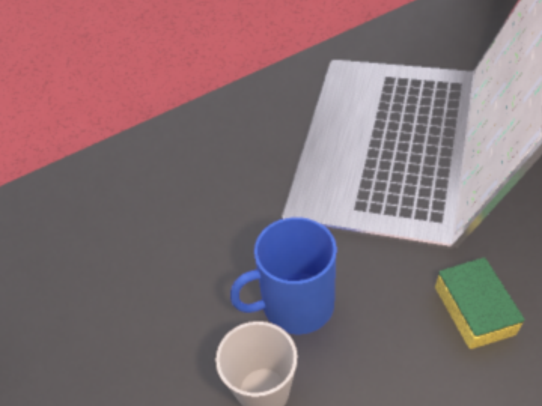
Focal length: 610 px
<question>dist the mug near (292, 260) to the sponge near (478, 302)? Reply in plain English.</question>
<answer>I get 213 mm.</answer>
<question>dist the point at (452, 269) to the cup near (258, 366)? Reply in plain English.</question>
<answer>I get 248 mm.</answer>
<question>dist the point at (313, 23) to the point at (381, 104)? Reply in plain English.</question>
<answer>I get 1332 mm.</answer>
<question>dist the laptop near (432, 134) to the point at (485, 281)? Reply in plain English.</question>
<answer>I get 258 mm.</answer>
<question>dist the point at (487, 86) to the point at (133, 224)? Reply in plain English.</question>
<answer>I get 512 mm.</answer>
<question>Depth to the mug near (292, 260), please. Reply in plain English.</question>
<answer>The camera is 737 mm from the mug near (292, 260).</answer>
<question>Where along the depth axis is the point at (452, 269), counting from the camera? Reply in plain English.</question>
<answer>About 710 mm.</answer>
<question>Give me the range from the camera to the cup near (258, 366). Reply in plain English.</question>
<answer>Roughly 674 mm.</answer>
